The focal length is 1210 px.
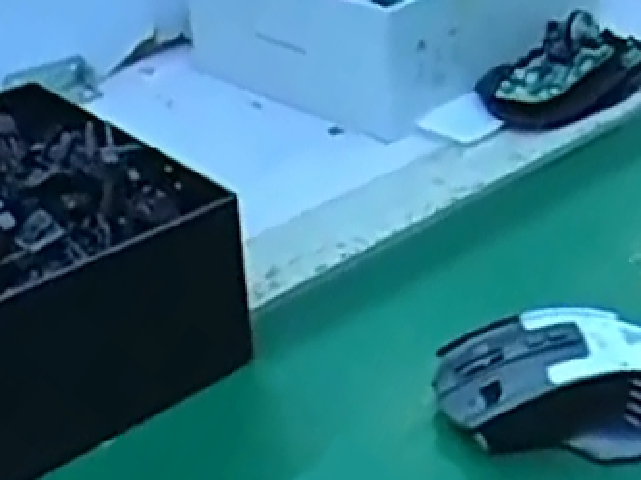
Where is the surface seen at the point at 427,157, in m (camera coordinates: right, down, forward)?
(0.066, -0.052, 0.746)

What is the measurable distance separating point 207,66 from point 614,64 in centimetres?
28.2

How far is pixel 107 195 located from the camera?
0.522 m

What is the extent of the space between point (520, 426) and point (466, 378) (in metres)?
0.032

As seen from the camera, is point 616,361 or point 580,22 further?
point 580,22

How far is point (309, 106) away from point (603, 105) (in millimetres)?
190

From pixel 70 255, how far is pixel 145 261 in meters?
0.031

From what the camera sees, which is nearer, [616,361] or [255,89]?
[616,361]

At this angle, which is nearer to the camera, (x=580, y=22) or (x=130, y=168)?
(x=130, y=168)

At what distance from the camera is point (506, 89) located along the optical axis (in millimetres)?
758

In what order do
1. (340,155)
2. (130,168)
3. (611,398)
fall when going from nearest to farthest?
(611,398)
(130,168)
(340,155)

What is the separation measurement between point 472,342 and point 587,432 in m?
0.066

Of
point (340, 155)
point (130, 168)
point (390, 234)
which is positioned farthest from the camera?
point (340, 155)

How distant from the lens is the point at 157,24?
85.8 cm

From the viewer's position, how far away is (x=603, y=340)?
0.503 meters

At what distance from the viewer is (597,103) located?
2.517ft

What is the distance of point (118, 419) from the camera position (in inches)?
20.55

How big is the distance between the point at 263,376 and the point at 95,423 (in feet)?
0.298

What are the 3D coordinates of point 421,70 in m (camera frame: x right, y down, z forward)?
(0.063, -0.106, 0.744)

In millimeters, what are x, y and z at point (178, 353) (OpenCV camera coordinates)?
(-62, 49, 535)

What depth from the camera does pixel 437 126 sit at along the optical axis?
2.457 feet

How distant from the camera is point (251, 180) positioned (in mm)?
743

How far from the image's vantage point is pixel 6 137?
55.3 centimetres
